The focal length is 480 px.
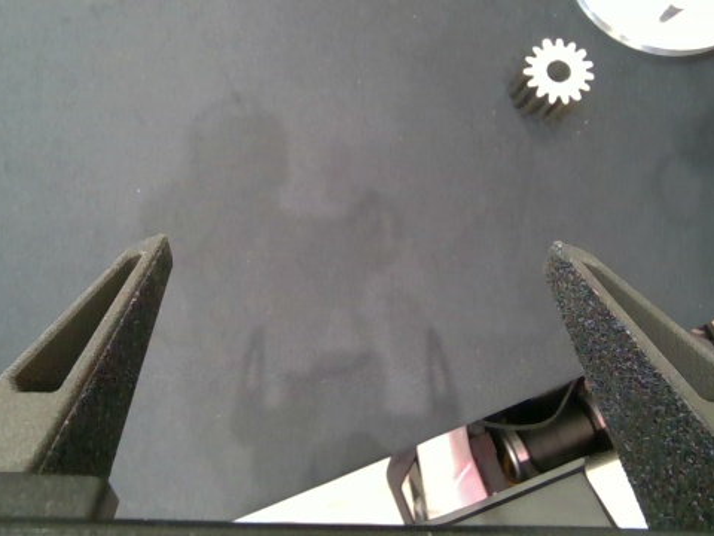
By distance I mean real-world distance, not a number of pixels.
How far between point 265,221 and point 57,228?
0.135 m

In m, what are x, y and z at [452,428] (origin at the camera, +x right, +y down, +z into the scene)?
(0.058, 0.098, 0.300)

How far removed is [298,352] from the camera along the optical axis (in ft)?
0.978

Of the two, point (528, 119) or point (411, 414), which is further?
point (528, 119)

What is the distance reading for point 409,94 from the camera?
32.5 centimetres

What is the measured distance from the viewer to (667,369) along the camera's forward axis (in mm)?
87

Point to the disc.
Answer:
[668,18]

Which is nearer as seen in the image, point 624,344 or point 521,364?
point 624,344

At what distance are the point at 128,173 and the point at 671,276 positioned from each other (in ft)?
1.166

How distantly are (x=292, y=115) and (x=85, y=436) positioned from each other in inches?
10.81

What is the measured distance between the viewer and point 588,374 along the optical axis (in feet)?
0.359

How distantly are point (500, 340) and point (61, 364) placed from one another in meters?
0.269

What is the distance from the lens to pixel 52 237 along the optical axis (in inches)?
11.64

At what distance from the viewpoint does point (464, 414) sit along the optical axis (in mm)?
301

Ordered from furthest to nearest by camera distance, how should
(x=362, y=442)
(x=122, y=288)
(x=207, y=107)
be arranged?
(x=207, y=107), (x=362, y=442), (x=122, y=288)

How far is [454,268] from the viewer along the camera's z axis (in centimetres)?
31.2

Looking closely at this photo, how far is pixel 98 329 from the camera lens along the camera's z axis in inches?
3.33

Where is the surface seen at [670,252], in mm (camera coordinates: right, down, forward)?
(199, -10, 323)
